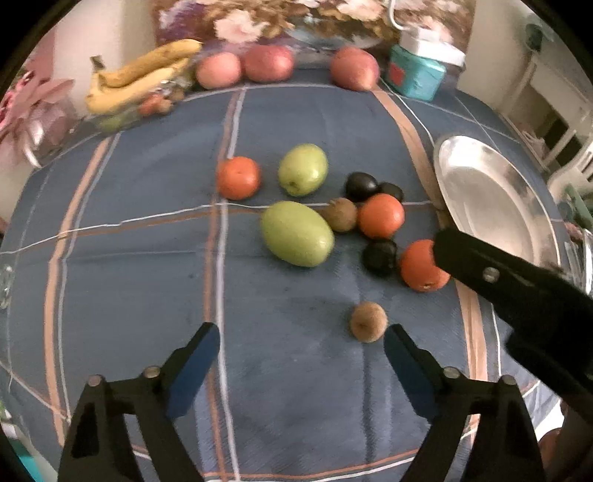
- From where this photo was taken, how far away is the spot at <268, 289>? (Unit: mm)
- 157 mm
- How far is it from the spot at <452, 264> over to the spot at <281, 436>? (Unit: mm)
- 144 mm
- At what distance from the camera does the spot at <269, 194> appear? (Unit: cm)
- 18.7 cm
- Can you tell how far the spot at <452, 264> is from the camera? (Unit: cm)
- 7.8 cm
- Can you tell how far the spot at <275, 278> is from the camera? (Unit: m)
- 0.160 m
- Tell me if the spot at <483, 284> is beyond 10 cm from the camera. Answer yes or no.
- No
